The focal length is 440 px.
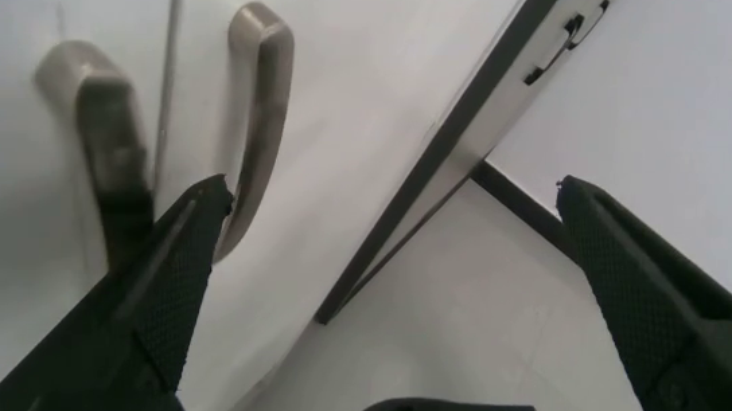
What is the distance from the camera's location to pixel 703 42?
2.538 ft

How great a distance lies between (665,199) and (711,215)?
9.0 centimetres

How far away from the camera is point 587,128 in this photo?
944 mm

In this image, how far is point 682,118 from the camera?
84.7 cm

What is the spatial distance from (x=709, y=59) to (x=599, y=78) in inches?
6.94

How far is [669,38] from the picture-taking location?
0.79 m

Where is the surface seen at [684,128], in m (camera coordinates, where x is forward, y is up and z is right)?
(0.855, 0.151, 0.618)

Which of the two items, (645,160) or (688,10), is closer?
(688,10)

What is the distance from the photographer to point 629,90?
86.7cm

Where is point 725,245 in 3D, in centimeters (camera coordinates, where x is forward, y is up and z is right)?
(93.6, -8.5, 76.6)

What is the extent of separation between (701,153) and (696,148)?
0.050ft

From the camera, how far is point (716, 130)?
833 millimetres

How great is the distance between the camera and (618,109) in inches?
35.16

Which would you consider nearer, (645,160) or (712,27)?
(712,27)

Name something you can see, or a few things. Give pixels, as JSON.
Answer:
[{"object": "handle", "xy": [261, 106]}]

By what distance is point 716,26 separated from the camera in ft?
2.48

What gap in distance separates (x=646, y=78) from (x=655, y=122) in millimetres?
93
